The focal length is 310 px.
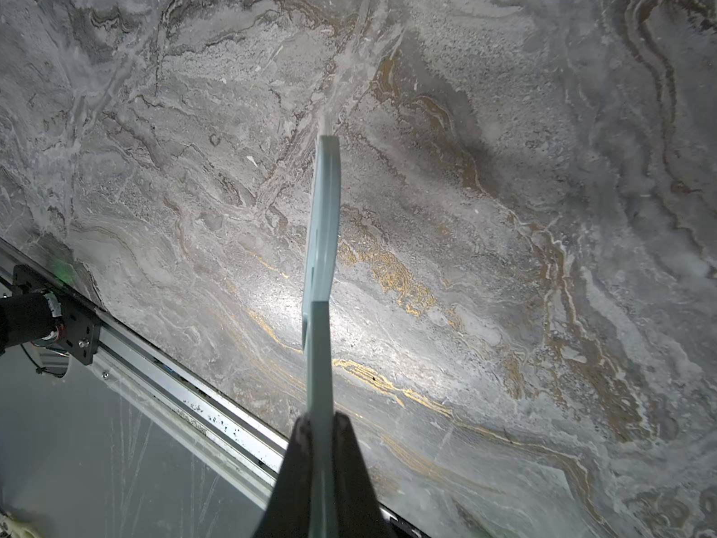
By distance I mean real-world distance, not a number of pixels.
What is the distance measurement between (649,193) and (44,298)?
2.133 feet

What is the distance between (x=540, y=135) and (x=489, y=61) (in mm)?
61

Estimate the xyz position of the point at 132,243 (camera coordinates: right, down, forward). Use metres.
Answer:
(-0.283, -0.030, 0.347)

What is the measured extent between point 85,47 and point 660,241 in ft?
1.935

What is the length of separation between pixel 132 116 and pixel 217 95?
5.02 inches

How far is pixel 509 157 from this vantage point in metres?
0.232

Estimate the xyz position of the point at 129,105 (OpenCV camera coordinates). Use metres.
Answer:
(-0.269, -0.180, 0.322)

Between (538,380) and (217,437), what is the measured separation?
13.05 inches

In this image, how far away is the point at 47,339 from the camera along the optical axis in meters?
0.391

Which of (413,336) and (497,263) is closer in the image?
(497,263)

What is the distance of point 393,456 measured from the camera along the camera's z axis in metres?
0.286

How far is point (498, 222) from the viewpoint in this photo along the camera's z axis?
0.239 meters

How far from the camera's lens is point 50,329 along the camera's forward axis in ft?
1.252

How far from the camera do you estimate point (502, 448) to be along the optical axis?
0.259 metres

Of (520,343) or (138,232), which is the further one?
(138,232)

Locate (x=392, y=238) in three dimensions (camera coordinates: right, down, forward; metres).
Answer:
(0.027, -0.024, 0.261)

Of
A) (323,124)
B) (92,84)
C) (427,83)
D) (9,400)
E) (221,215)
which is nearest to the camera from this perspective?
(427,83)

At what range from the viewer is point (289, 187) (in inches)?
11.06

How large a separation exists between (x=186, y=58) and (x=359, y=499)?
1.265 feet

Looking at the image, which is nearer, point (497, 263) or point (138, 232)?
point (497, 263)

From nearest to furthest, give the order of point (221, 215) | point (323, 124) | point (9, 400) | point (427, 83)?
point (427, 83) < point (323, 124) < point (221, 215) < point (9, 400)

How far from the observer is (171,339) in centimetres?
34.7

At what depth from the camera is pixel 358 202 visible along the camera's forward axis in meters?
0.265
